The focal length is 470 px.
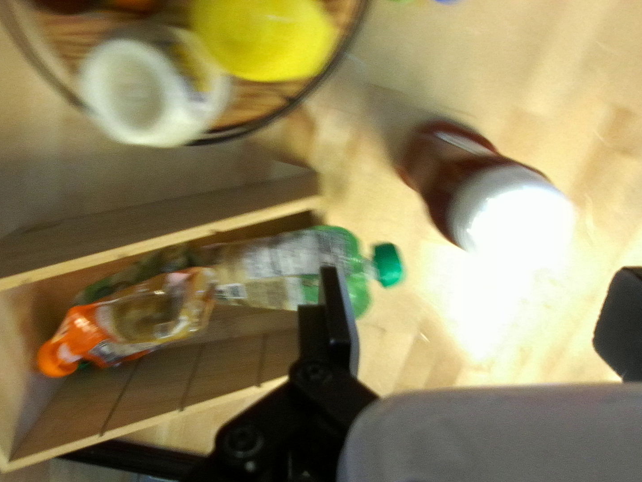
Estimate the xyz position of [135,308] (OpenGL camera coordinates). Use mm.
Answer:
(-140, -50, -342)

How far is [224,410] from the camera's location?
0.478m

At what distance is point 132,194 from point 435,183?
24.8cm

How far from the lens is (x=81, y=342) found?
1.183ft

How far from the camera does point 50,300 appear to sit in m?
0.406

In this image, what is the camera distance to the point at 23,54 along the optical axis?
33.6 cm

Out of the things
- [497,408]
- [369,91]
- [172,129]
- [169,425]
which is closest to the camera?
[497,408]

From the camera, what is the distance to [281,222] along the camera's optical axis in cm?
37.5

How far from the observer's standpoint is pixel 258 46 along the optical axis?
19.3cm

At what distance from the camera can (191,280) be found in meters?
0.337

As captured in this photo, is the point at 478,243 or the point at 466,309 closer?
the point at 478,243

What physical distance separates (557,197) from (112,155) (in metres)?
0.316

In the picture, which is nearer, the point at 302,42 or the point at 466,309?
the point at 302,42

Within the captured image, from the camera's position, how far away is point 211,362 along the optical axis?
1.319ft

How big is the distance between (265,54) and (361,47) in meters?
0.166

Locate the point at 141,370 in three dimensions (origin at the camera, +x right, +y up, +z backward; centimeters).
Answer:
(-16.1, -11.6, -40.7)

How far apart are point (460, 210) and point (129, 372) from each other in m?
0.321

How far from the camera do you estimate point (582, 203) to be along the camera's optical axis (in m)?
0.396

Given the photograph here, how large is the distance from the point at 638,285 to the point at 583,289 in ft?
1.050

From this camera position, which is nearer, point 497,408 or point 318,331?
point 497,408

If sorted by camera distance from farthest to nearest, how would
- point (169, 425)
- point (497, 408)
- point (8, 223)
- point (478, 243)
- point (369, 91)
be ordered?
point (169, 425) → point (8, 223) → point (369, 91) → point (478, 243) → point (497, 408)

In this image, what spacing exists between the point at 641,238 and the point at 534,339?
12.2 cm

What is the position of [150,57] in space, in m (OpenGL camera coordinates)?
(-0.071, 0.077, -0.192)
